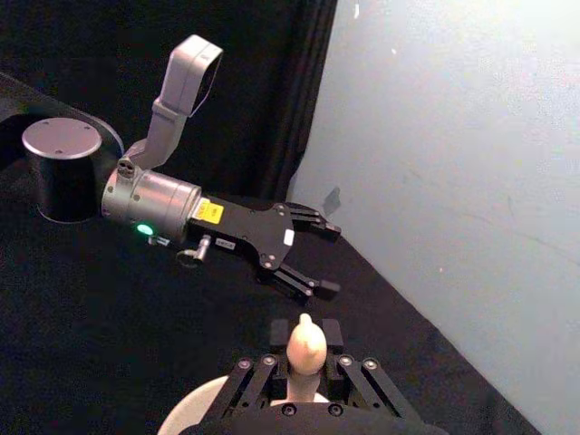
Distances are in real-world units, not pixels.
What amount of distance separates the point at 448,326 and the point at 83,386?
44.8cm

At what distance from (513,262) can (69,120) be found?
1.640ft

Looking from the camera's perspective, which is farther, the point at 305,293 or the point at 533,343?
the point at 533,343

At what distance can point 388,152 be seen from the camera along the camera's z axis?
65.3 cm

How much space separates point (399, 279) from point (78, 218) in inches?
18.85

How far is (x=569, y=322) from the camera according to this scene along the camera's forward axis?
368 millimetres

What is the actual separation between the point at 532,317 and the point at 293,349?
1.266ft

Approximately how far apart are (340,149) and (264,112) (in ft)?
0.813

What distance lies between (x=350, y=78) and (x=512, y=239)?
510 mm

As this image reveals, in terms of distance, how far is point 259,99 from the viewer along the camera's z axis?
0.908 m

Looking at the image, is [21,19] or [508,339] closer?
[508,339]

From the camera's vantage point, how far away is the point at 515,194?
0.431 metres

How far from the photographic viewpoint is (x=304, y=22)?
0.865m

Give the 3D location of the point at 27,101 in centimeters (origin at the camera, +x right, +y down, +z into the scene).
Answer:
(-23.4, -10.5, 31.8)

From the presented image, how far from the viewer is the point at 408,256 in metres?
0.587

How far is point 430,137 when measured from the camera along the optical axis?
563 millimetres

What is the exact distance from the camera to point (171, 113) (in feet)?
0.820

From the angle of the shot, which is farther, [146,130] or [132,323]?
[146,130]

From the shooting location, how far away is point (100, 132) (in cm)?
32.6

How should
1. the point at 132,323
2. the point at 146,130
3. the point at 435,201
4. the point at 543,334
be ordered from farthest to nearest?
1. the point at 146,130
2. the point at 435,201
3. the point at 543,334
4. the point at 132,323

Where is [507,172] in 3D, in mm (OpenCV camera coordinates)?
(274, -57, 443)

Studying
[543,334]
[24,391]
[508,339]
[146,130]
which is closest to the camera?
[24,391]

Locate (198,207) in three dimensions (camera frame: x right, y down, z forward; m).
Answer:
(-0.083, -0.009, 0.335)
